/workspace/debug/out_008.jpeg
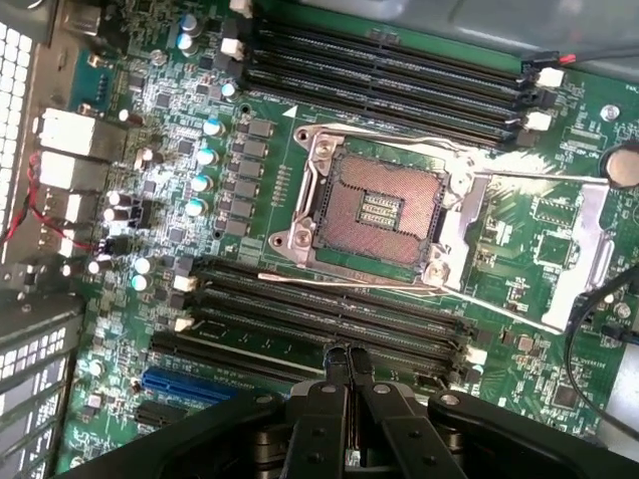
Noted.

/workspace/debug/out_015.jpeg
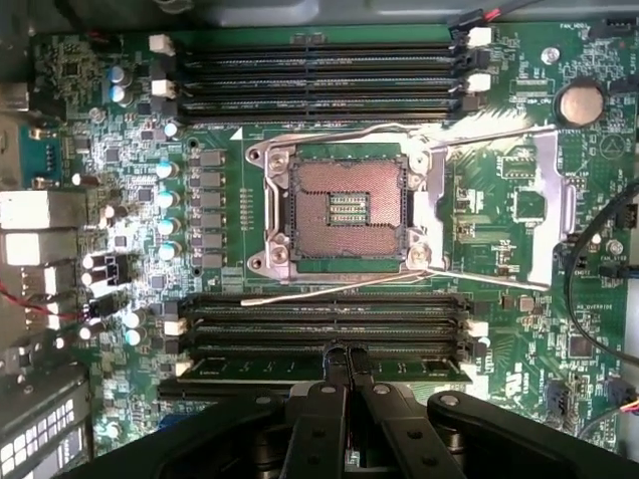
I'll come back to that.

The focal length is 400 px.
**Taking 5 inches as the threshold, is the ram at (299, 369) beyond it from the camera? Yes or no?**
Yes

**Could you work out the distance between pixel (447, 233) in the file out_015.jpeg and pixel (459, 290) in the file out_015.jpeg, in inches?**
1.2 inches

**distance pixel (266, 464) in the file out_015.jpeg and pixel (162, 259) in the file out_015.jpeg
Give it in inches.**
5.5 inches

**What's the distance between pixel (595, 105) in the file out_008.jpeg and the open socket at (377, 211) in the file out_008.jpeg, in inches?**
4.7 inches

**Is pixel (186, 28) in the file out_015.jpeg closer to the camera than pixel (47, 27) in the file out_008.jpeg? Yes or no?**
No

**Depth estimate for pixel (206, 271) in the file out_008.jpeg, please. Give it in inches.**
8.1 inches

